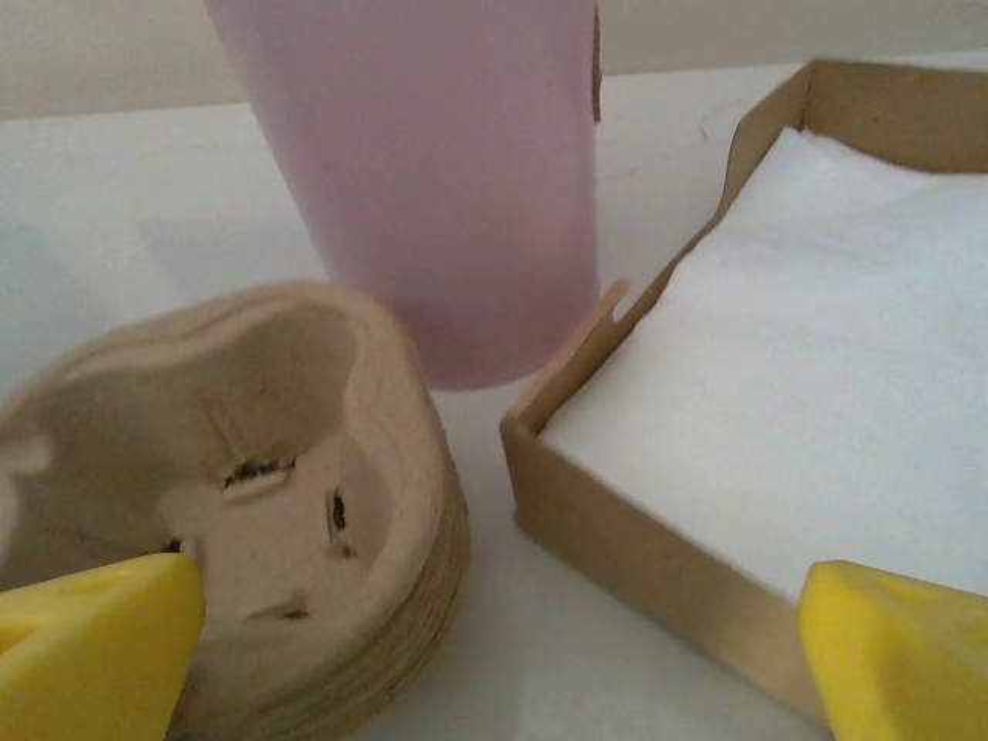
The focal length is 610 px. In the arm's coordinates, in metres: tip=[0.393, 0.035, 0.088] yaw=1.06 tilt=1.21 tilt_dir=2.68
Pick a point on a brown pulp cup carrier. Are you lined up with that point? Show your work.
Brown pulp cup carrier: pixel (252, 431)
Going straight down, the gripper lands at: (539, 711)
Gap right in the image ≈ -0.065 m
Gap up in the image ≈ 0.052 m
Image right, in the arm's axes = (cos(yaw), sin(yaw)) = (cos(1.06), sin(1.06)) = (0.489, 0.872)
Image up, in the arm's axes = (-sin(yaw), cos(yaw)) = (-0.872, 0.489)
Move = gap right × image right + gap up × image up = -0.065 × (0.489, 0.872) + 0.052 × (-0.872, 0.489) = (-0.077, -0.031) m
New position = tip + move = (0.393, 0.035) + (-0.077, -0.031) = (0.316, 0.004) m
Distance to move = √((-0.077)² + (-0.031)²) = 0.083 m
Lined up (within 0.02 m)? 0.083 ≥ 0.02, so no
